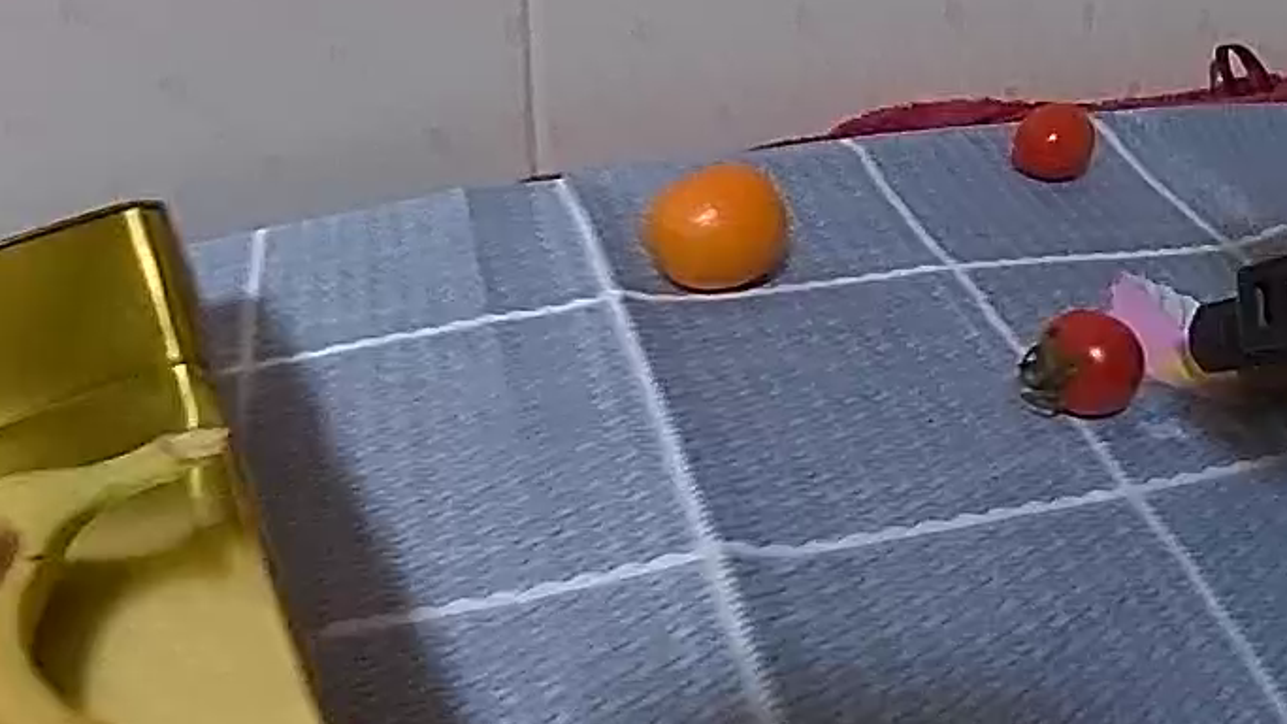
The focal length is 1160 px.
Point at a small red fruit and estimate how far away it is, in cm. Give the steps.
Location: (1088, 368)
Opposite edges: (1024, 355), (1144, 370)
Span in the image = √((1144 - 1024)² + (370 - 355)²) = 121 px
Actual span ≈ 3.1 cm
Distance from the camera = focal length × actual span / span in the image = 1160 × 3.1 / 121 = 29.7 cm
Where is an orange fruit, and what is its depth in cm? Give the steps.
Location: (711, 232)
Opposite edges: (648, 252), (782, 207)
Span in the image = √((782 - 648)² + (252 - 207)²) = 141 px
Actual span ≈ 4.0 cm
Distance from the camera = focal length × actual span / span in the image = 1160 × 4.0 / 141 = 32.9 cm
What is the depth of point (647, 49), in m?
0.406
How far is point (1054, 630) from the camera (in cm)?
23.7
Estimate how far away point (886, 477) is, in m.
0.272
